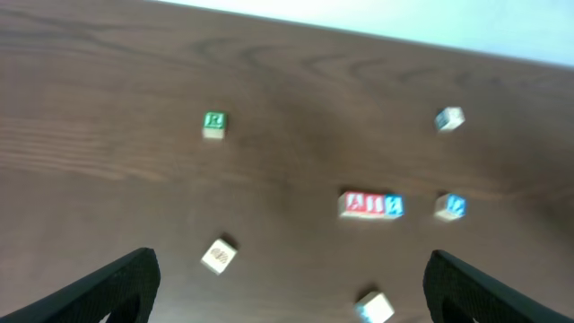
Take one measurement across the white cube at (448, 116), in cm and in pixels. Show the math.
Actual span ≈ 4.3 cm
Edges: (445, 108), (453, 129)
Span in pixels = √((453 − 445)² + (129 − 108)²) = 22 px
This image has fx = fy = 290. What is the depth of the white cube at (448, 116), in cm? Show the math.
Depth = focal length × actual span ÷ span in pixels = 290 × 4.3 ÷ 22 = 56.7 cm
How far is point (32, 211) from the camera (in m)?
0.375
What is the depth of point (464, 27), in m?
0.607
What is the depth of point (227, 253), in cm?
37.1
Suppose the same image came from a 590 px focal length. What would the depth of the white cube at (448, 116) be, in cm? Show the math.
Depth = focal length × actual span ÷ span in pixels = 590 × 4.3 ÷ 22 = 115.3 cm
